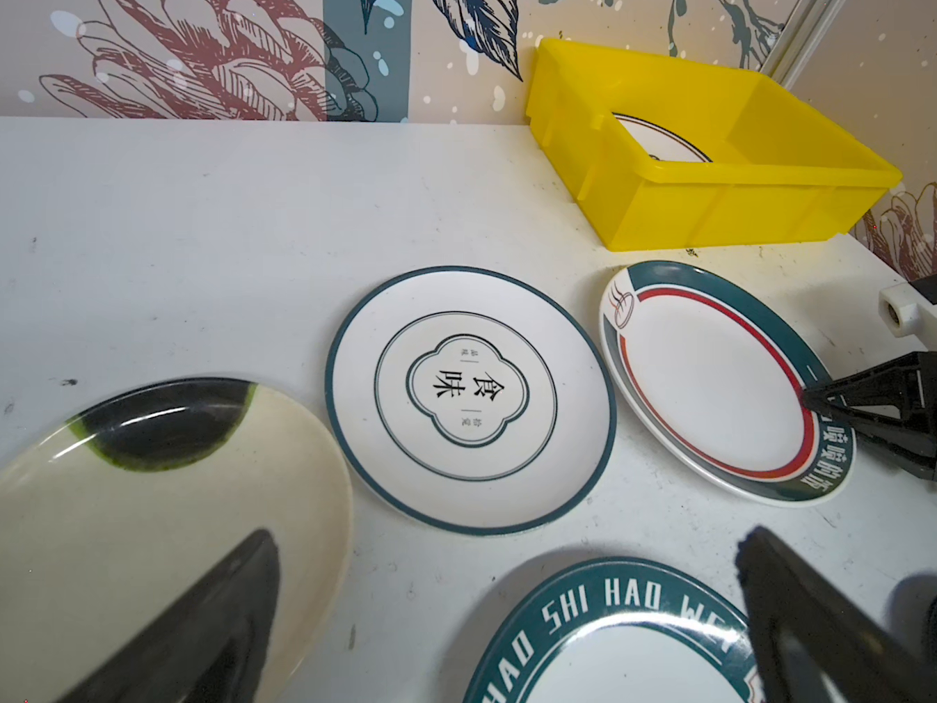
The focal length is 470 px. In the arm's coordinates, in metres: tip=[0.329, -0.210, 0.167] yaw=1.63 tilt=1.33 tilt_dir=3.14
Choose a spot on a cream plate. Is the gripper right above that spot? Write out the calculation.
Cream plate: pixel (79, 527)
Where the gripper would land: below the picture
Error right in the picture ≈ -0.153 m
Error up in the picture ≈ 0.053 m
Picture right, in the arm's axes = (cos(yaw), sin(yaw)) = (cos(1.63), sin(1.63)) = (-0.059, 0.998)
Picture up, in the arm's axes = (-sin(yaw), cos(yaw)) = (-0.998, -0.059)
Move = error right × picture right + error up × picture up = -0.153 × (-0.059, 0.998) + 0.053 × (-0.998, -0.059) = (-0.044, -0.156) m
Target = tip + move = (0.329, -0.210) + (-0.044, -0.156) = (0.285, -0.366) m
Length of the move = √((-0.044)² + (-0.156)²) = 0.162 m
Lined up (within 0.02 m)? 0.162 ≥ 0.02, so no
